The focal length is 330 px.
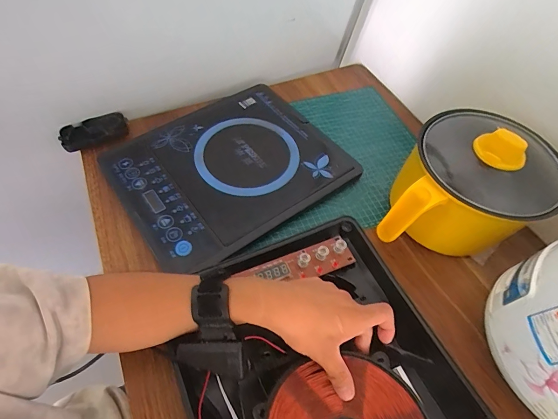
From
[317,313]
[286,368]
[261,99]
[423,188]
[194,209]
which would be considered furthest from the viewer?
[261,99]

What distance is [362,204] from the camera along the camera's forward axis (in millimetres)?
539

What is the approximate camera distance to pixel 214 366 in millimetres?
305

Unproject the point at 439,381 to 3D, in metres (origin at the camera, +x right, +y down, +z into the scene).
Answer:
(0.187, 0.204, 0.415)

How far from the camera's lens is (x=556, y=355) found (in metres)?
0.331

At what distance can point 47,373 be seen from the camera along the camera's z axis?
0.282 metres

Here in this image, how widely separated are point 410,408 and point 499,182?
0.312 metres

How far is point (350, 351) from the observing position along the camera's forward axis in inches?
14.29

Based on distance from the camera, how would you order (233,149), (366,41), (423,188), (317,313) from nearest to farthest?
(317,313) < (423,188) < (233,149) < (366,41)

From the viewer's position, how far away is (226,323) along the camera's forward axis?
1.025ft

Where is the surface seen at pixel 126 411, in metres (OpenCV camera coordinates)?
(-0.219, 0.289, 0.456)

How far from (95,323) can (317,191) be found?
347 mm

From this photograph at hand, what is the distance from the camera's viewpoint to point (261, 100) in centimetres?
62.7

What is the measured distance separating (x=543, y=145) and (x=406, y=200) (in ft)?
0.594

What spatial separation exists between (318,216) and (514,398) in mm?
309

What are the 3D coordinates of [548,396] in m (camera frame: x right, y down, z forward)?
(0.256, 0.179, 0.348)

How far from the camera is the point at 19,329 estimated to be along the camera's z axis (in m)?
0.263

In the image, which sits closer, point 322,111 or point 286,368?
point 286,368

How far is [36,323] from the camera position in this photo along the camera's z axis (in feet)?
0.910

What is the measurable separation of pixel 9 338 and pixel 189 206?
0.274m

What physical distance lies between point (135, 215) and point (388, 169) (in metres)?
0.420

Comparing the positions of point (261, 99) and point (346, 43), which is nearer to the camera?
point (261, 99)

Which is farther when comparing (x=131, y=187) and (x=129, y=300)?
(x=131, y=187)
